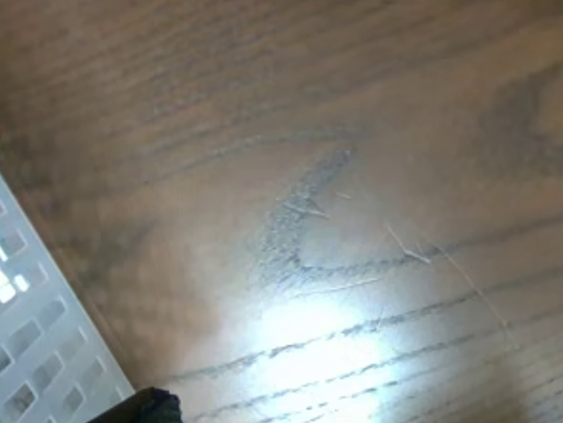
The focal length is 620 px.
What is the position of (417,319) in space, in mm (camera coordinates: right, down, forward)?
(53, 42, 236)

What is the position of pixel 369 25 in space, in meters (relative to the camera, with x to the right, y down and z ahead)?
(0.031, -0.064, 0.211)

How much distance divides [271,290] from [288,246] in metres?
0.019

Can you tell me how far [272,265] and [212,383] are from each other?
2.23 inches

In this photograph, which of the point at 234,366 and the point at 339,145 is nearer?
the point at 339,145

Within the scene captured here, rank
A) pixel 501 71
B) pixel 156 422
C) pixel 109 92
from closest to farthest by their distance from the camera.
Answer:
1. pixel 156 422
2. pixel 501 71
3. pixel 109 92

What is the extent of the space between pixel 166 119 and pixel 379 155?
0.251ft

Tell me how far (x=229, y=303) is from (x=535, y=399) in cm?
12.9

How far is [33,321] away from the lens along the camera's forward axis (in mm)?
222

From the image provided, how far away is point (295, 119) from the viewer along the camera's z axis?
0.732 feet

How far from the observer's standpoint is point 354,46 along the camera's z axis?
0.700 ft

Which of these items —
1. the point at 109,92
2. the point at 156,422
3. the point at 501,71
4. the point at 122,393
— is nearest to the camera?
the point at 156,422

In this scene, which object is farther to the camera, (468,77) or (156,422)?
(468,77)

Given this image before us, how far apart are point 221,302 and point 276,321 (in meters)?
0.022

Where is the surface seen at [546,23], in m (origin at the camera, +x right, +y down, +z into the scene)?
(0.091, -0.065, 0.201)

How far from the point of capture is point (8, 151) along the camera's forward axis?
241mm

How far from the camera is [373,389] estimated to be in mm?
247

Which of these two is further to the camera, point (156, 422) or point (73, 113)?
point (73, 113)

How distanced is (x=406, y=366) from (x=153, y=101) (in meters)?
0.138

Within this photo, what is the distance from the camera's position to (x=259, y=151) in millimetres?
228

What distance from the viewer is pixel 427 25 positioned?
20.8 cm

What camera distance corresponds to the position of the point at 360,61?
214 millimetres

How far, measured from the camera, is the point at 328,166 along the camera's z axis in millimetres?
226
